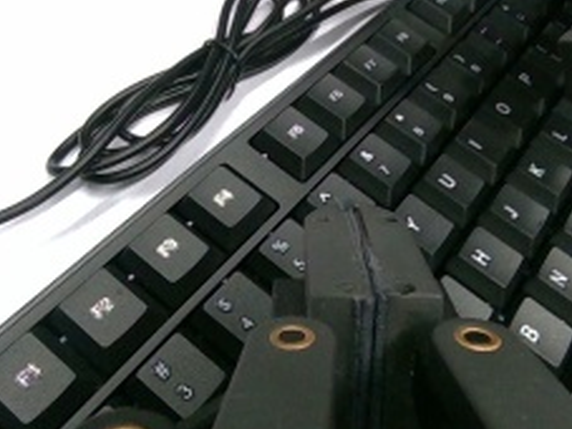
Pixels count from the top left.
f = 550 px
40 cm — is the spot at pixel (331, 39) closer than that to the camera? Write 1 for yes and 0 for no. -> 1
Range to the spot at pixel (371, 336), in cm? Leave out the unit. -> 7.8
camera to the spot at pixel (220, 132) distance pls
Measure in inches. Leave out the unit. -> 6.8
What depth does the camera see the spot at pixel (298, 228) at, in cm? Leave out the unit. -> 13.3
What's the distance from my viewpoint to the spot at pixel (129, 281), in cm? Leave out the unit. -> 12.2
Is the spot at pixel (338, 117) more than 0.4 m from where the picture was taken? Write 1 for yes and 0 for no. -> 0
